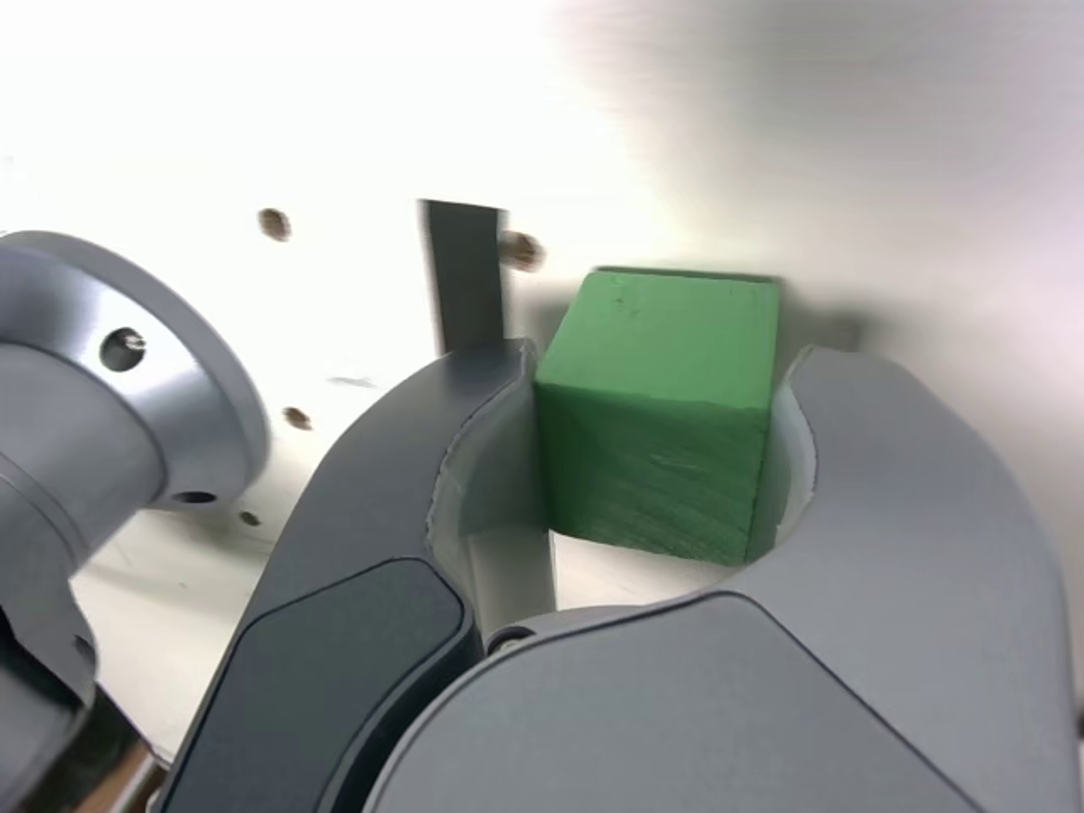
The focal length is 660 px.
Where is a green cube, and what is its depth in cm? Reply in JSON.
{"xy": [663, 417], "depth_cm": 10.9}
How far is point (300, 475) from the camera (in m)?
0.227
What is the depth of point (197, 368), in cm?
19.0
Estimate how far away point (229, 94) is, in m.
0.145
